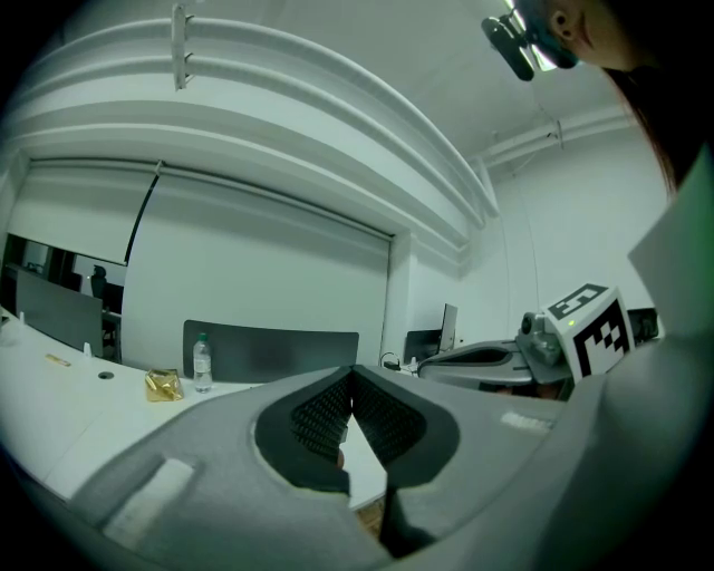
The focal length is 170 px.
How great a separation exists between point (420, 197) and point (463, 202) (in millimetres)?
368

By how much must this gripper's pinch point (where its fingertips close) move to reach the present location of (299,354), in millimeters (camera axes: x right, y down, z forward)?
(-263, 274, 616)

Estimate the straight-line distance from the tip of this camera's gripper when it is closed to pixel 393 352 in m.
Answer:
1.25

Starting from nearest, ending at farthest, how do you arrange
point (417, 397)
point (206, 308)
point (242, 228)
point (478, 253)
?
point (417, 397) < point (206, 308) < point (242, 228) < point (478, 253)

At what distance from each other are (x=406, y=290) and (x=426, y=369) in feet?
3.81

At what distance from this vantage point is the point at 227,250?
0.80m

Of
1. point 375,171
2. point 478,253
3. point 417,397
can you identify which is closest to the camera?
point 417,397

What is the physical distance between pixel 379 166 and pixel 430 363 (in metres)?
1.30

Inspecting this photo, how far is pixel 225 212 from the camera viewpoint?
0.80 m

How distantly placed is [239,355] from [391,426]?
752mm

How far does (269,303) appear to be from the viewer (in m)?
0.91

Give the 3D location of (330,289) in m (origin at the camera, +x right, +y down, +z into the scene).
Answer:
(-0.161, 0.039, 1.130)

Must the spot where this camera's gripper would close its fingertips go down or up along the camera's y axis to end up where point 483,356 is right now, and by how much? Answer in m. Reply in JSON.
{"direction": "down", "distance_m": 0.032}

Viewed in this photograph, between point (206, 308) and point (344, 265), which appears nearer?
point (206, 308)

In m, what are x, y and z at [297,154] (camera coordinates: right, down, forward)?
(-0.353, -0.798, 0.859)

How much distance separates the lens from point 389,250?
1.47 m

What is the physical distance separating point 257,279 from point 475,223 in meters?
1.94

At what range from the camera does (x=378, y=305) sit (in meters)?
1.35

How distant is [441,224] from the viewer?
1.56 m

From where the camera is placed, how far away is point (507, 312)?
1.42m

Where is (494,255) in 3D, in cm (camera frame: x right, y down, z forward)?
(161.9, -32.1, 160.4)

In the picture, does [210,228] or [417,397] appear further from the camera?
[210,228]

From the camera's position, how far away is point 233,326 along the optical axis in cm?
58.5

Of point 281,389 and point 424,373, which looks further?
point 424,373

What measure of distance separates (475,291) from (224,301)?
230.9 centimetres

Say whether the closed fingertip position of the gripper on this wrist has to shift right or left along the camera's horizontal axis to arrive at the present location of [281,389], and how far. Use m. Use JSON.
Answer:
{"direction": "left", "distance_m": 0.045}

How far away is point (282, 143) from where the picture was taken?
31.53 inches
